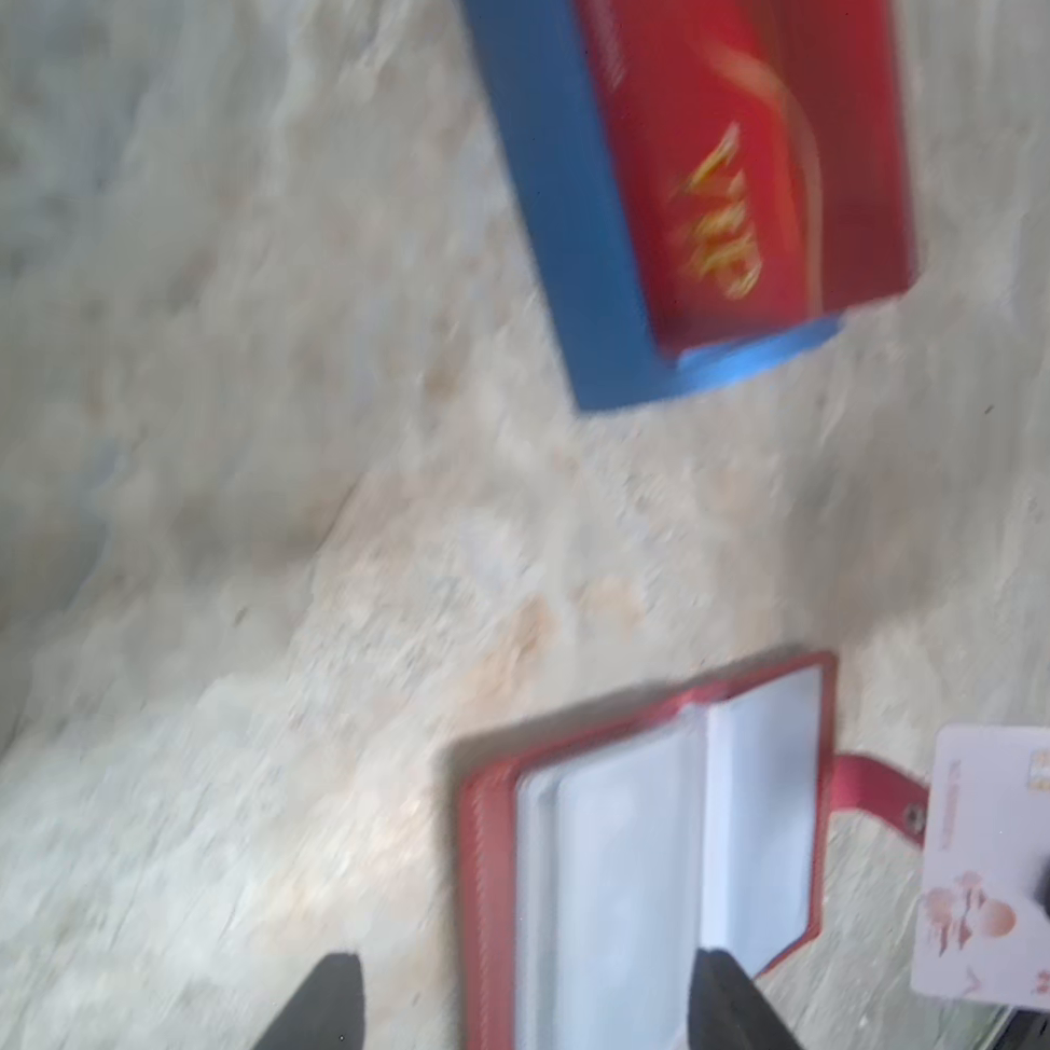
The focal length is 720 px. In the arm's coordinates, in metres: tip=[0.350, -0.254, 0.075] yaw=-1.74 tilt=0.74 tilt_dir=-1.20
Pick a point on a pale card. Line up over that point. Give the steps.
Pale card: pixel (1040, 799)
Spot straight below the gripper: (323, 813)
Error right in the picture ≈ 0.180 m
Error up in the picture ≈ -0.023 m
Picture right, in the arm's axes = (cos(yaw), sin(yaw)) = (cos(-1.74), sin(-1.74)) = (-0.168, -0.986)
Picture up, in the arm's axes = (-sin(yaw), cos(yaw)) = (0.986, -0.168)
Move = error right × picture right + error up × picture up = 0.180 × (-0.168, -0.986) + (-0.023) × (0.986, -0.168) = (-0.053, -0.174) m
New position = tip + move = (0.350, -0.254) + (-0.053, -0.174) = (0.297, -0.428) m
Distance to move = √((-0.053)² + (-0.174)²) = 0.182 m
Lined up to begin with (within 0.02 m)? 0.182 ≥ 0.02, so no
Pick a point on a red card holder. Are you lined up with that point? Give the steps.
Red card holder: pixel (860, 786)
Spot straight below the gripper: (323, 813)
Error right in the picture ≈ 0.201 m
Error up in the picture ≈ -0.044 m, after correcting for the viewing angle (in raw pixels, the point is above the landing spot)
Picture right, in the arm's axes = (cos(yaw), sin(yaw)) = (cos(-1.74), sin(-1.74)) = (-0.168, -0.986)
Picture up, in the arm's axes = (-sin(yaw), cos(yaw)) = (0.986, -0.168)
Move = error right × picture right + error up × picture up = 0.201 × (-0.168, -0.986) + (-0.044) × (0.986, -0.168) = (-0.077, -0.191) m
New position = tip + move = (0.350, -0.254) + (-0.077, -0.191) = (0.273, -0.445) m
Distance to move = √((-0.077)² + (-0.191)²) = 0.206 m
Lined up (within 0.02 m)? 0.206 ≥ 0.02, so no
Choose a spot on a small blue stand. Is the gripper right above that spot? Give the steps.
Small blue stand: pixel (515, 4)
Spot straight below the gripper: (323, 813)
Error right in the picture ≈ 0.036 m
Error up in the picture ≈ 0.145 m
Picture right, in the arm's axes = (cos(yaw), sin(yaw)) = (cos(-1.74), sin(-1.74)) = (-0.168, -0.986)
Picture up, in the arm's axes = (-sin(yaw), cos(yaw)) = (0.986, -0.168)
Move = error right × picture right + error up × picture up = 0.036 × (-0.168, -0.986) + 0.145 × (0.986, -0.168) = (0.137, -0.060) m
New position = tip + move = (0.350, -0.254) + (0.137, -0.060) = (0.487, -0.314) m
Distance to move = √(0.137² + (-0.060)²) = 0.150 m
Lined up (within 0.02 m)? 0.150 ≥ 0.02, so no
